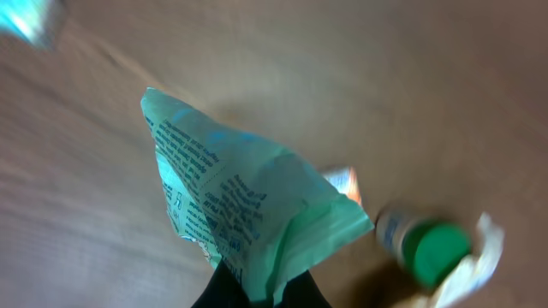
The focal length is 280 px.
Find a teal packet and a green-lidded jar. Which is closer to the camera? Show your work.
Teal packet: pixel (255, 206), depth ≈ 7.6 cm
Green-lidded jar: pixel (429, 244), depth ≈ 28.1 cm
Compare the depths: 7.6 < 28.1
Closer to the camera: teal packet
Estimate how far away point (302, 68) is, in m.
0.327
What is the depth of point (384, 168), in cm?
35.5
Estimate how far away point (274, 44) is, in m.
0.320
